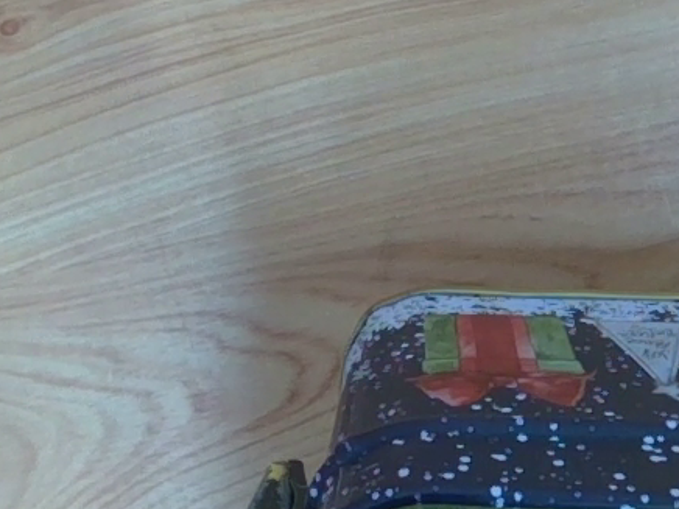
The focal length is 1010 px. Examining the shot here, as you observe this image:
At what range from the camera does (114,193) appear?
18.2cm

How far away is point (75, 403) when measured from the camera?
0.614 ft

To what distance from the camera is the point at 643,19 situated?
0.570 feet

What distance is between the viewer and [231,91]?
0.18m

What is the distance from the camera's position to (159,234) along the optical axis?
18.2 centimetres

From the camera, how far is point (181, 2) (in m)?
0.18

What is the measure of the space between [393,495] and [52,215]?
104 mm

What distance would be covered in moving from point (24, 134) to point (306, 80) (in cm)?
5.1

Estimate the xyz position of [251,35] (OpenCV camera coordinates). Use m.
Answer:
(-0.015, -0.037, 0.177)

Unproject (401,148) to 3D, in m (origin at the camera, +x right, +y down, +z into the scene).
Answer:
(0.011, -0.018, 0.178)

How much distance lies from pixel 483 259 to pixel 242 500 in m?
0.06

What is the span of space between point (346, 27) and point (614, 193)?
5.4 centimetres

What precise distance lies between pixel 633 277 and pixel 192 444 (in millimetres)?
86

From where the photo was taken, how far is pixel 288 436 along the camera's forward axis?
18.6 cm

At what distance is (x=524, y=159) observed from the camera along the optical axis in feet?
0.58

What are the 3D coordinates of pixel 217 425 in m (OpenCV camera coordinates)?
(-0.023, 0.032, 0.187)

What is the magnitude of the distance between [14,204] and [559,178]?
0.316 feet

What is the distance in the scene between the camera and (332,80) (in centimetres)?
17.7
